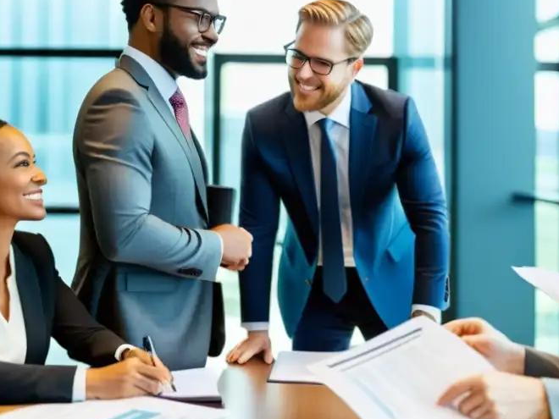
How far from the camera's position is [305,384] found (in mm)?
1614

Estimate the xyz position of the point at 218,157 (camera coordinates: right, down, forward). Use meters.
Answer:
(-0.40, -0.34, 5.34)

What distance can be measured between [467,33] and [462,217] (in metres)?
1.15

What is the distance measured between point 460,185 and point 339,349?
9.29 feet

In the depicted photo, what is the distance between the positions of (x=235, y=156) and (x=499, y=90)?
1744 millimetres

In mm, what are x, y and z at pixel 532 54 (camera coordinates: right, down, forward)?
(1574, -965, 4911)

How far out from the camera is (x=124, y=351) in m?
1.68

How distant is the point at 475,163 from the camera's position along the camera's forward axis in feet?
16.3

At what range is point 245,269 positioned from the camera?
2172 mm

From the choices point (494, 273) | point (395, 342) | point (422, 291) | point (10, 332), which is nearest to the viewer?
point (395, 342)

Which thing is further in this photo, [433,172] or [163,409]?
[433,172]

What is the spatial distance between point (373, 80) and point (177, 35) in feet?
11.3

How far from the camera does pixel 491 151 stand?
16.3 feet

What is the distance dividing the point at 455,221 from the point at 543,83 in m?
1.01

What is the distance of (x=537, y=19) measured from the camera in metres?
4.94

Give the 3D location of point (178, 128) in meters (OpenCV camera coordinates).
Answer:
(-0.24, -0.19, 1.94)

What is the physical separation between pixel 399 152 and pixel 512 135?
2.98m

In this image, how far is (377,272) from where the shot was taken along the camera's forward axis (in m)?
2.27

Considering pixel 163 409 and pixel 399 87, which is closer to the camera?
pixel 163 409

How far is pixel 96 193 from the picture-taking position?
1.75m

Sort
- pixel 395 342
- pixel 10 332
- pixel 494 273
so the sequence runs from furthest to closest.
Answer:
pixel 494 273 → pixel 10 332 → pixel 395 342

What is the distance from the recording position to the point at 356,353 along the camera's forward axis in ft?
4.47

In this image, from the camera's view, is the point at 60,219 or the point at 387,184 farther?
the point at 60,219
